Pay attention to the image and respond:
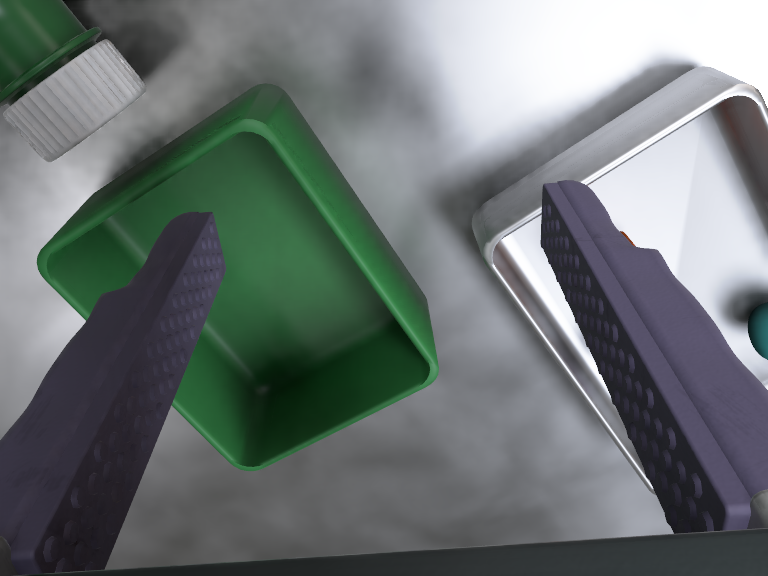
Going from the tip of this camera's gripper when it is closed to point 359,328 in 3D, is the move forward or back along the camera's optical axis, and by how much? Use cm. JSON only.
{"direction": "forward", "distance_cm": 8.1}

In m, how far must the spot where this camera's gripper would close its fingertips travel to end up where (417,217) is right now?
0.064

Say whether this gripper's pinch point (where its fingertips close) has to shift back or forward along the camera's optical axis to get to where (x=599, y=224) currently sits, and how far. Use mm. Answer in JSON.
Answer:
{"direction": "back", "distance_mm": 29}

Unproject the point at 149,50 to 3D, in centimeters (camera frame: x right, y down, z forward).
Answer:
(-7.0, -7.1, 20.0)

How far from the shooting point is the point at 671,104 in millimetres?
196

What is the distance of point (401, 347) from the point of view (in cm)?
23.2

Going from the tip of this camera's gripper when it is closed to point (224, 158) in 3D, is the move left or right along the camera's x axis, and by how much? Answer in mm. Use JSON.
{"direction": "left", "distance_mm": 50}

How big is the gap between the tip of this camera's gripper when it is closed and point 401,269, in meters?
0.060

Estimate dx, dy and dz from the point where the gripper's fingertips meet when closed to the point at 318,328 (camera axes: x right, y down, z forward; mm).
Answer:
(-23, 30, 80)

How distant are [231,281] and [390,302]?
2.75 inches

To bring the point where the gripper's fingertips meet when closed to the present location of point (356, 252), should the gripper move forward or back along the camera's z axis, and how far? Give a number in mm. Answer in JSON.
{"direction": "forward", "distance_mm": 20}

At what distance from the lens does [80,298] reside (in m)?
0.194

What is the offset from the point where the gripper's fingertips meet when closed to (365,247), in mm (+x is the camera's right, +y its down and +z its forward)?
(-4, 3, 29)

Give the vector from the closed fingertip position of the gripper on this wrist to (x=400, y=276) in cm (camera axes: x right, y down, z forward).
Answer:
(0.7, 1.1, 5.2)

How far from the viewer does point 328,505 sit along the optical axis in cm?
29.8

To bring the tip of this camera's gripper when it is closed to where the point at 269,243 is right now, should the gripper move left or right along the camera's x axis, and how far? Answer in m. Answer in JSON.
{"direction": "left", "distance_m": 0.038}

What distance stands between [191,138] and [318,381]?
0.329ft

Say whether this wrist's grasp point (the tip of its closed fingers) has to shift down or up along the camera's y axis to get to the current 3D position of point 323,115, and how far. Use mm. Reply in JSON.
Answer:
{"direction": "up", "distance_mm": 40}

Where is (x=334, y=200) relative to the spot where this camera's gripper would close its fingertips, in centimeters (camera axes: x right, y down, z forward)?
(-1.3, -1.0, 2.3)
